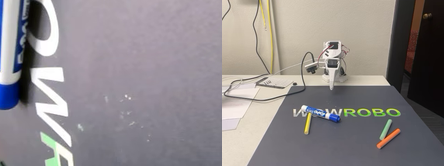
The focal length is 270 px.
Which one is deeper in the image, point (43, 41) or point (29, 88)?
Point (29, 88).

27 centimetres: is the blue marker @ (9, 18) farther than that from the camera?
No.

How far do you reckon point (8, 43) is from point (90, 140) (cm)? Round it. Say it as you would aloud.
Seven centimetres.

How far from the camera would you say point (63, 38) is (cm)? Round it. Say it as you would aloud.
Fourteen centimetres.

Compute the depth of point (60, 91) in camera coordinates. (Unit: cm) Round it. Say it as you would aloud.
Sixteen centimetres.

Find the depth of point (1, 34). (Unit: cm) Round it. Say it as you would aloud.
Fifteen centimetres.

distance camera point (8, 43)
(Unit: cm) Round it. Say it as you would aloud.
Sixteen centimetres.

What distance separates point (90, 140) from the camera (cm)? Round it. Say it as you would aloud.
Fifteen centimetres.

